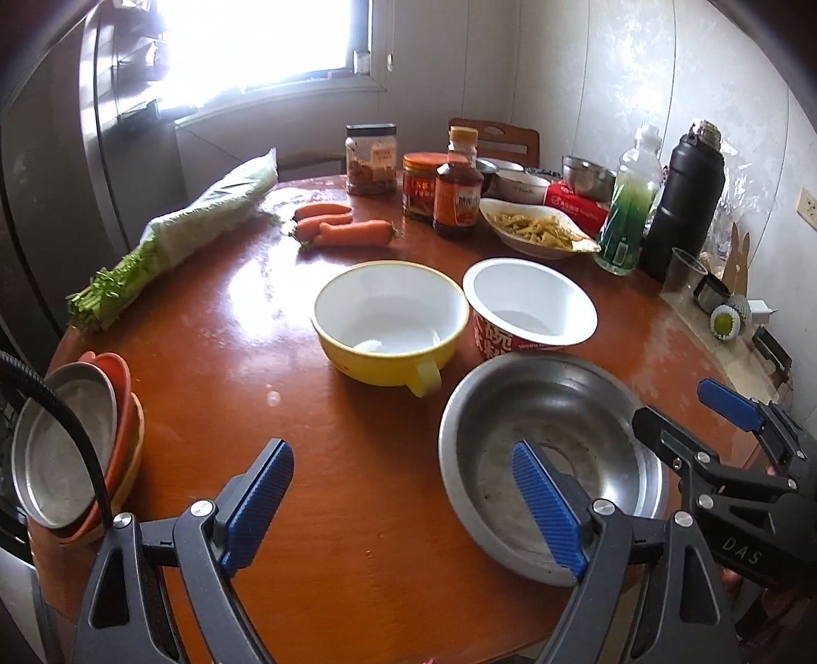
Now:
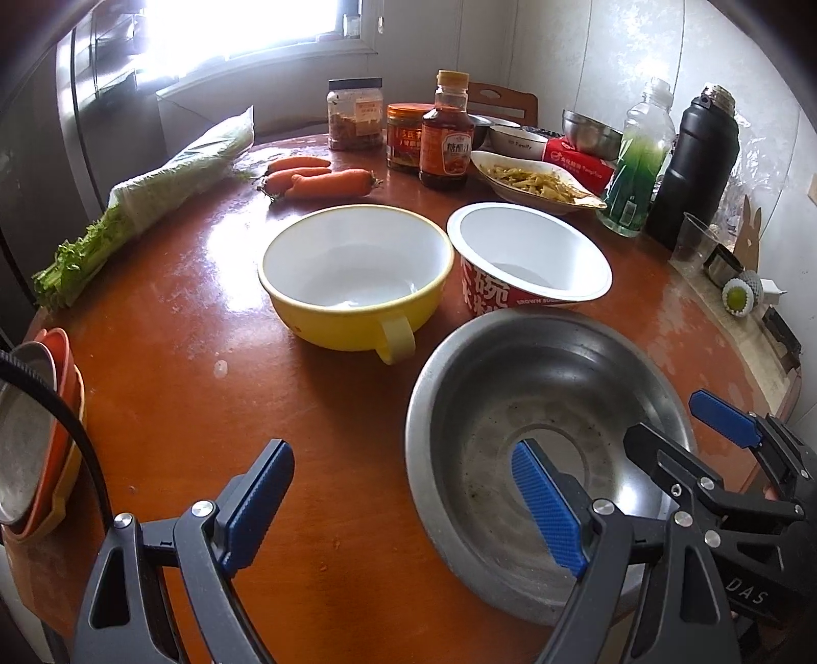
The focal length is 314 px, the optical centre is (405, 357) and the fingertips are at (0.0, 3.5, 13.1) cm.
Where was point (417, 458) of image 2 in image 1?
[448, 465]
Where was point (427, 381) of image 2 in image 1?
[453, 409]
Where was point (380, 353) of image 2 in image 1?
[411, 387]
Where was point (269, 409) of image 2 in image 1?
[321, 432]
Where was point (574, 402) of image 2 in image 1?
[566, 425]
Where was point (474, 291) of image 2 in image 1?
[485, 337]
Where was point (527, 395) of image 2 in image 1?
[528, 419]
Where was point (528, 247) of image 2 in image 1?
[528, 297]
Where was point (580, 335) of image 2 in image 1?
[571, 371]
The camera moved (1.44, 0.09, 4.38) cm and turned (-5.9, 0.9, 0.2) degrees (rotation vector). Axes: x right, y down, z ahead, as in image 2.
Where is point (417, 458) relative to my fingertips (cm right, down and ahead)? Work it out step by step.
Match in image 1: (448, 465)
Lens distortion: too large to triangulate
Estimated depth ≈ 10.1 cm
Right of the camera ≈ 0.4 cm
Down from the camera ≈ 3.4 cm
Offset = (right, down, depth) - fingertips = (0.4, 3.4, 10.1) - (0.0, 3.5, 13.1) = (0.4, -0.1, -3.0) cm
Would the fingertips close on that exact spot? maybe
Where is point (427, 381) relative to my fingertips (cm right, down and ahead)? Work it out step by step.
Match in image 1: (453, 409)
Lens distortion: small
Corrected for the turn = (453, 409) rotated by (5.9, -0.9, -0.2) degrees = (448, 376)
Parallax in x = 448 - 427 = 21 px
Pixels from centre = 448 - 405 = 43 px
Depth = (focal length · move right - pixels from centre · move ahead) / parallax = (314 · 1.44 - 43 · 4.38) / 21 = (452.16 - 188.34) / 21 = 263.82 / 21 = 12.6 cm
Right of the camera = (x - centre x) · depth / focal length = (427 - 405) · 12.6 / 314 = 0.9 cm
Down from the camera = (y - centre y) · depth / focal length = (381 - 357) · 12.6 / 314 = 1.0 cm
Offset = (right, down, depth) - fingertips = (0.9, 1.0, 12.6) - (0.0, 3.5, 13.1) = (0.9, -2.5, -0.5) cm
Would the fingertips close on that exact spot? no
